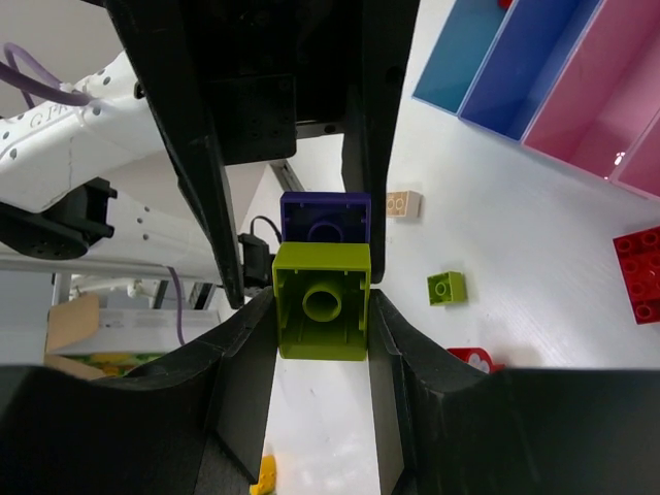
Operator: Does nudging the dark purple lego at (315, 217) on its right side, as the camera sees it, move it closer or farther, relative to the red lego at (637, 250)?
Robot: Farther.
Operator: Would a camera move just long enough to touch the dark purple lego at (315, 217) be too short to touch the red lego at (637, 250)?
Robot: Yes.
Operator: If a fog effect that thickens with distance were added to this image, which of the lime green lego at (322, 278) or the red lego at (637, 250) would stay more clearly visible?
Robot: The lime green lego.
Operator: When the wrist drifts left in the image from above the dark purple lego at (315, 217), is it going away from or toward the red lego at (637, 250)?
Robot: Away from.
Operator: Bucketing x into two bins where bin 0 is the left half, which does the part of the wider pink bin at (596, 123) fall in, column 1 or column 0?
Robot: Column 1.
